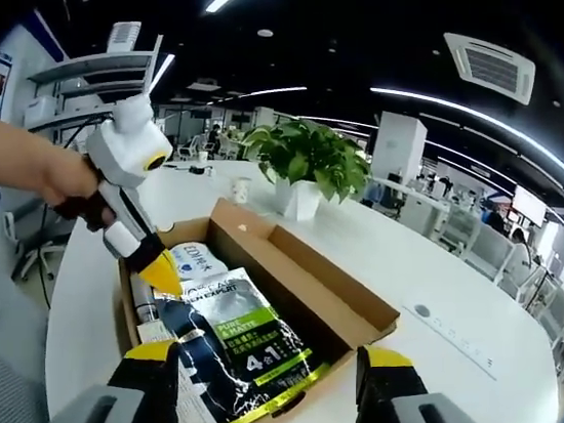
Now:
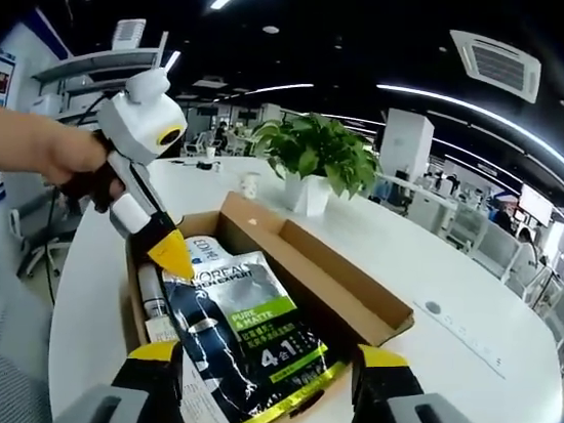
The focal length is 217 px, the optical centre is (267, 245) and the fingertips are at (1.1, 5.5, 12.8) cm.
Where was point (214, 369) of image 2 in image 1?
[202, 374]
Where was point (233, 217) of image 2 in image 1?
[222, 224]
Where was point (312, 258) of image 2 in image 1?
[301, 263]
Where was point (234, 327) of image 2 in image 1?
[220, 336]
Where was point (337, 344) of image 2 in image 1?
[323, 348]
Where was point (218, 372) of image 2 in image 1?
[206, 377]
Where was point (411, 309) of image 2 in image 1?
[399, 313]
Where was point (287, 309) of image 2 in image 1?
[270, 319]
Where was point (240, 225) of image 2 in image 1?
[229, 233]
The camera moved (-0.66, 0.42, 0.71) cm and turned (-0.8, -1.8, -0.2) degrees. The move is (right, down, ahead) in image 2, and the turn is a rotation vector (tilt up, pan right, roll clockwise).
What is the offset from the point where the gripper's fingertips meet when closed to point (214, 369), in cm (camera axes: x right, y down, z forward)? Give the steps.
Match in image 1: (202, 374)
Lens distortion: too large to triangulate
Depth by eye ≈ 14.0 cm
Right of the camera ≈ -3.9 cm
Down from the camera ≈ 9.3 cm
Offset = (right, down, depth) - fingertips = (-3.9, 9.3, 14.0) - (1.1, 5.5, 12.8) = (-5.0, 3.8, 1.2) cm
Would closing now pinch that exact spot? no
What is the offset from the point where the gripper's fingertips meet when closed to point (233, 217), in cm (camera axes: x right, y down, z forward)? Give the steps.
Match in image 1: (222, 224)
Lens distortion: small
With the camera's turn undone = (222, 224) rotated by (0.8, 1.8, 0.2) degrees = (229, 221)
Disparity in x = 229 - 233 = -4 px, too small to triangulate
Depth by eye ≈ 33.6 cm
Right of the camera = (x - centre x) × depth / focal length = (233 - 267) × 33.6 / 217 = -5.3 cm
Down from the camera = (y - centre y) × depth / focal length = (217 - 245) × 33.6 / 217 = -4.3 cm
Offset = (right, down, depth) - fingertips = (-5.3, -4.3, 33.6) - (1.1, 5.5, 12.8) = (-6.4, -9.8, 20.8) cm
Would closing now pinch that exact spot? no
